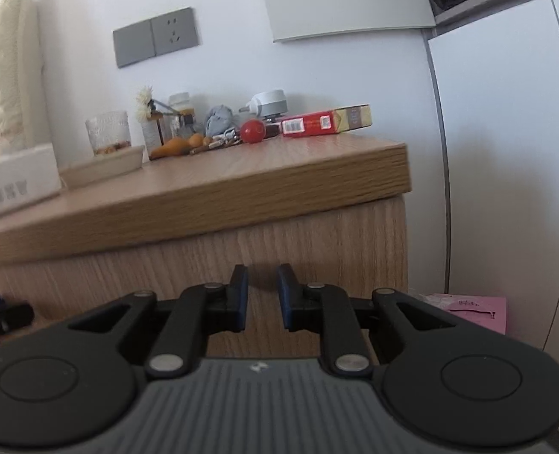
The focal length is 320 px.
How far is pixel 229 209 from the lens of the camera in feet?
0.477

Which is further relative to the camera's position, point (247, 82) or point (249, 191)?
point (247, 82)

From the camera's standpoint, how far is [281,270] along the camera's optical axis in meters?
0.127

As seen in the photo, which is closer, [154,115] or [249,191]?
[249,191]

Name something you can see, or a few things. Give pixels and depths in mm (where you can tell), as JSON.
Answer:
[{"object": "glass", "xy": [107, 133]}, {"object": "red box", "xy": [323, 121], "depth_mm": 262}]

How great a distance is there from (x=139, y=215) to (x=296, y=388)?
0.121m

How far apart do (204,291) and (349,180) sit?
0.084 m

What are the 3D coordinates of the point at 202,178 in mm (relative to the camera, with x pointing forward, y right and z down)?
(147, -37, -23)

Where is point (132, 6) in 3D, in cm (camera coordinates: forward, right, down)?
(46.8, -28.9, -43.4)

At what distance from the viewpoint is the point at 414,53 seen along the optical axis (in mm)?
513

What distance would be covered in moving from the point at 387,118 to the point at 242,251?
51.1 centimetres

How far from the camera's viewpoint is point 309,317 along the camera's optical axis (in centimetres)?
9.4

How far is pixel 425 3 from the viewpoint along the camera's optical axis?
1.505ft

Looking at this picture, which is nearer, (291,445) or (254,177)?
(291,445)

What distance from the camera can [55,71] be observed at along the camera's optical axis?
50.0cm

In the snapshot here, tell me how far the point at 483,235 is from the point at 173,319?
603mm

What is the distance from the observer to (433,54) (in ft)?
1.643

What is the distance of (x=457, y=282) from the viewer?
641mm
